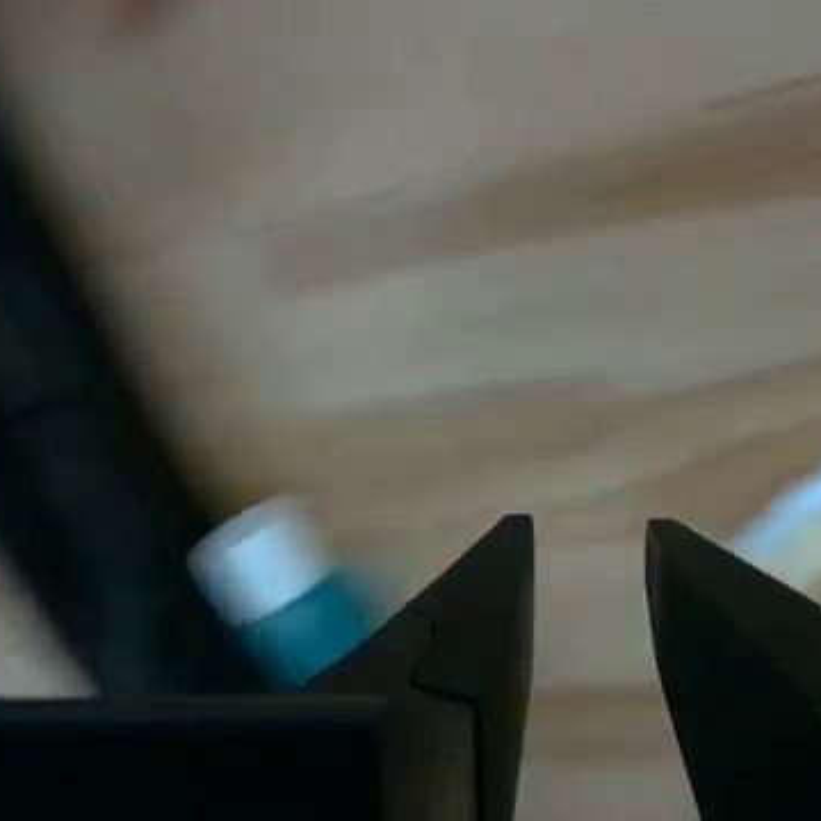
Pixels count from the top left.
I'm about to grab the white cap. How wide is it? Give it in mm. 30
